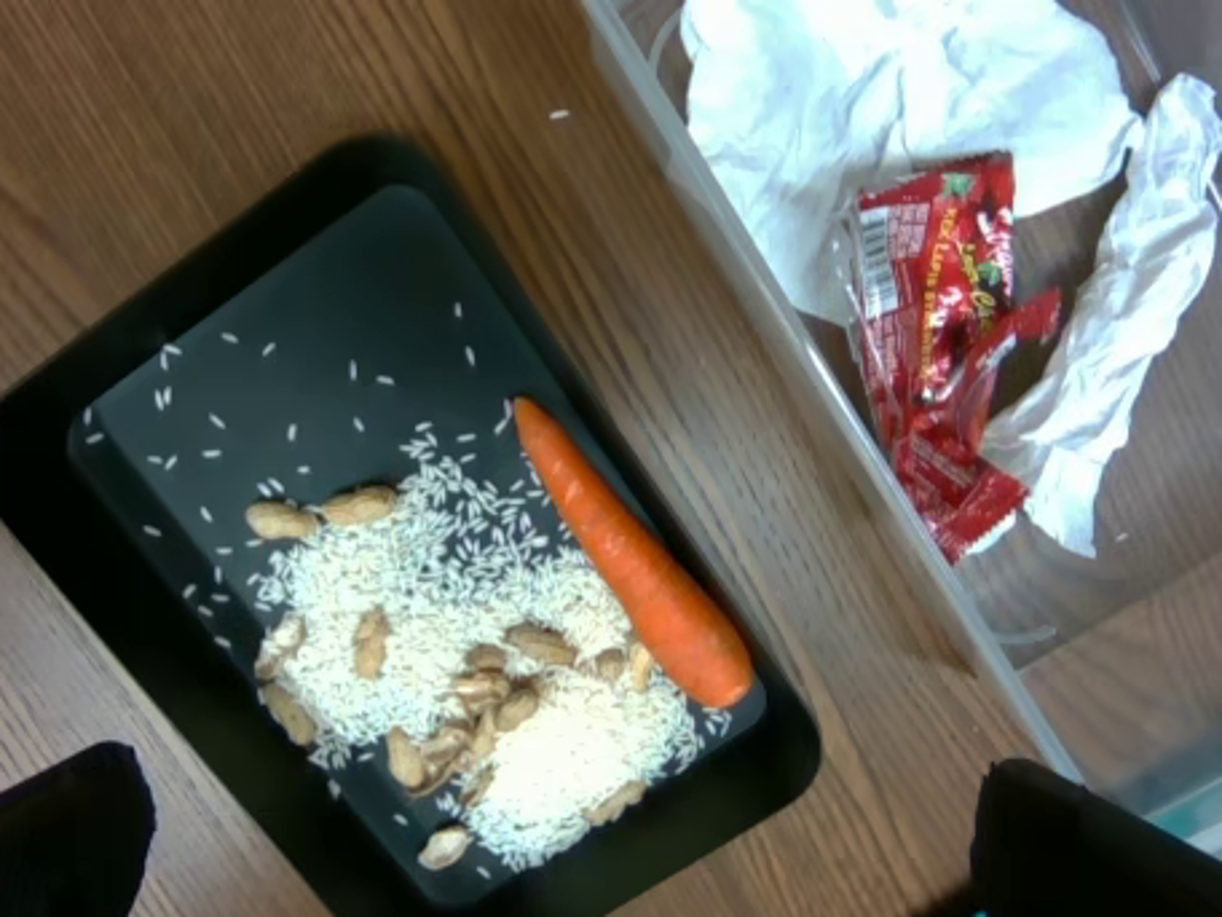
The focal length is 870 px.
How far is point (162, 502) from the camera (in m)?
0.329
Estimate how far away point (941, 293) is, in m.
0.291
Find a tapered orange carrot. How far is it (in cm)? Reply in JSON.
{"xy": [628, 559], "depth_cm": 31.5}
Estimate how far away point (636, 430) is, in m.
0.326
